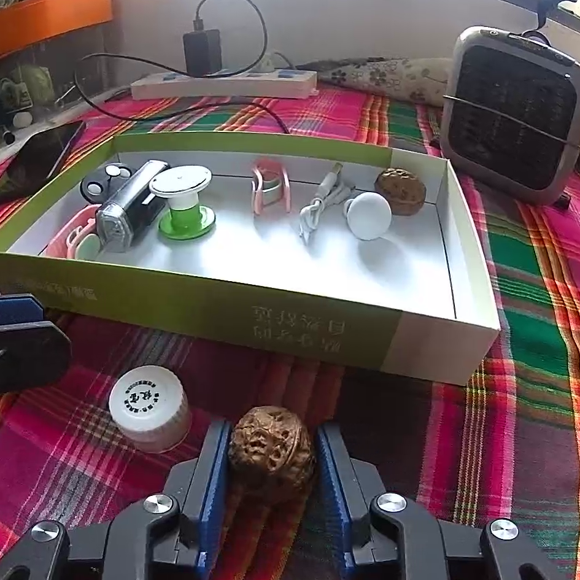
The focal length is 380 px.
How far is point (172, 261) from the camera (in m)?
0.189
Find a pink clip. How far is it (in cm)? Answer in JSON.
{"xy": [266, 170], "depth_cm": 22.0}
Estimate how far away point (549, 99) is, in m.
0.172
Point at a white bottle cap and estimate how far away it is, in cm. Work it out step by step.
Pixel: (147, 400)
Endpoints: (131, 370), (170, 448)
Size in the image = √((170 - 131)² + (448 - 370)²) = 87 px
True size ≈ 3.0 cm
Distance from the camera = focal length · true size / size in the image = 380 · 3.0 / 87 = 13.1 cm
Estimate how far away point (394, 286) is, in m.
0.175
